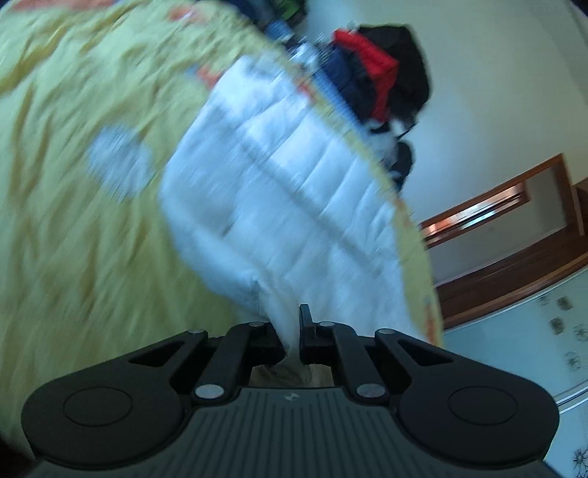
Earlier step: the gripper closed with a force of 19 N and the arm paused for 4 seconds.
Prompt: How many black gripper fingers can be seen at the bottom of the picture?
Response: Two fingers

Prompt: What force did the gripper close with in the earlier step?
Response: The gripper closed with a force of 19 N.

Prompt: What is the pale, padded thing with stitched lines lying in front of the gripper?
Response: It looks like a quilted puffer garment, such as a jacket.

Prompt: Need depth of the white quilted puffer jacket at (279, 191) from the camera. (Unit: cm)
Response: 33.8 centimetres

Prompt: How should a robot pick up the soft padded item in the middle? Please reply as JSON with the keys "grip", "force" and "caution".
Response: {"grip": "pinch a fold of the fabric", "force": "gentle but firm", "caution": "lift slowly and avoid catching the cover underneath"}

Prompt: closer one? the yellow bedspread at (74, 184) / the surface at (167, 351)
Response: The surface at (167, 351)

